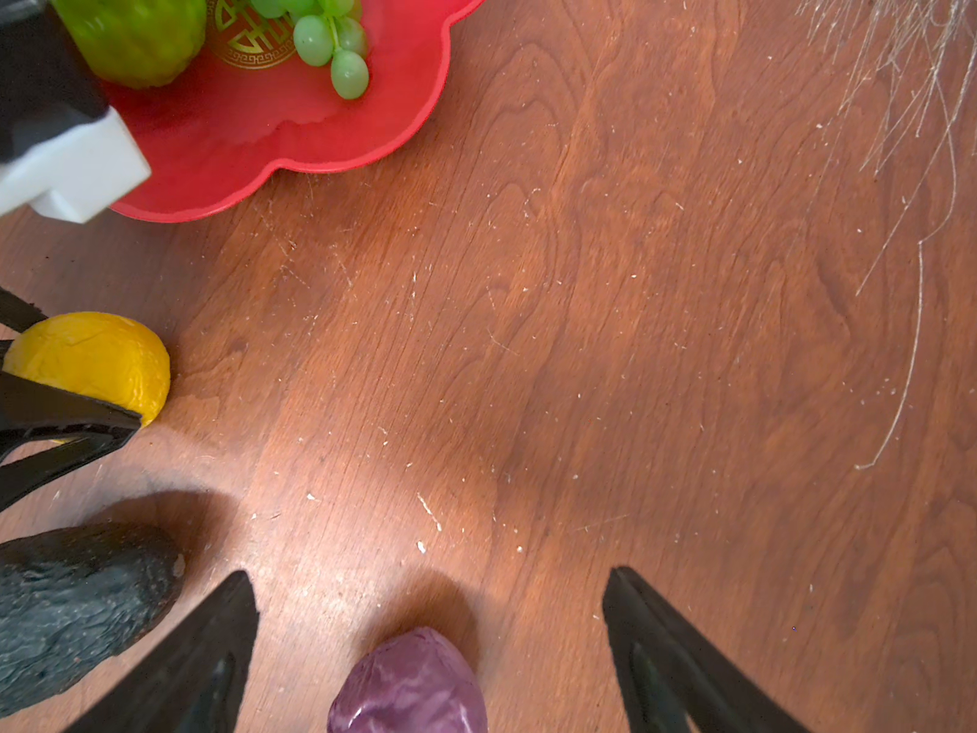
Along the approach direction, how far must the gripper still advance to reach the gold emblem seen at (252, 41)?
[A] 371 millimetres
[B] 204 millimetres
[B] 204 millimetres
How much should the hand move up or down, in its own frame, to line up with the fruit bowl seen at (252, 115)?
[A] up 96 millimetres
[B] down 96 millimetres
[A] up 96 millimetres
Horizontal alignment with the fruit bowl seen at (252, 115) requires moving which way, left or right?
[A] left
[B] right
[A] left
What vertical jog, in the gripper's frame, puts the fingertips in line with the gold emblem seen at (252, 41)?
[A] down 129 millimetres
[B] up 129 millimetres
[B] up 129 millimetres
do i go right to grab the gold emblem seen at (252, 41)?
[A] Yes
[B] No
[B] No
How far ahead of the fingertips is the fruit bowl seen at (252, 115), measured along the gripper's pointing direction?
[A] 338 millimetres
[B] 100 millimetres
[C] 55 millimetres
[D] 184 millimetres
[D] 184 millimetres
